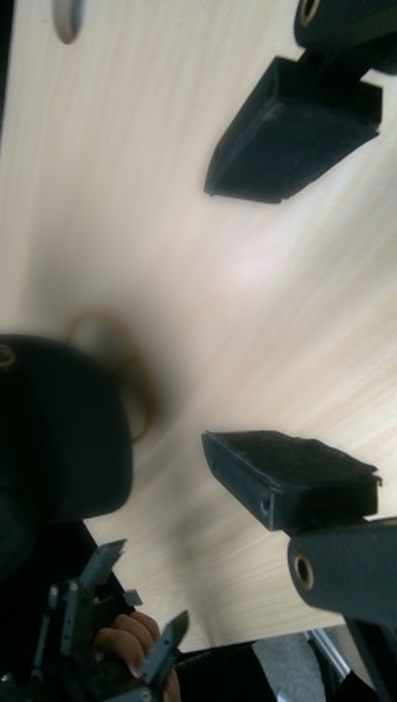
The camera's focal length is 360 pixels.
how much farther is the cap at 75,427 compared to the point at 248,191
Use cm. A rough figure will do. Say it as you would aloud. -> sixteen centimetres
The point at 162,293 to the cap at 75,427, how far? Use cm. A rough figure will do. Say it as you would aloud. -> thirteen centimetres
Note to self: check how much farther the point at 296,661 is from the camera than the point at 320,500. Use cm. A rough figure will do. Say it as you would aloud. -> one hundred seventeen centimetres
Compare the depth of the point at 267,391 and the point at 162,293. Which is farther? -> the point at 162,293
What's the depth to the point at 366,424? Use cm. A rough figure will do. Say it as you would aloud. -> twenty-three centimetres
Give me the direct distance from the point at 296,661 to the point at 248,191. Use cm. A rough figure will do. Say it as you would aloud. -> one hundred sixty-three centimetres
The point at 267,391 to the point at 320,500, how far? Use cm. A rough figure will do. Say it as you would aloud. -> twenty-one centimetres
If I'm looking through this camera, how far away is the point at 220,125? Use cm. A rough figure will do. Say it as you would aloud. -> twenty-four centimetres
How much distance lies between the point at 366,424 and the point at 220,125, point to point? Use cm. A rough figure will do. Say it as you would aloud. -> twenty-two centimetres
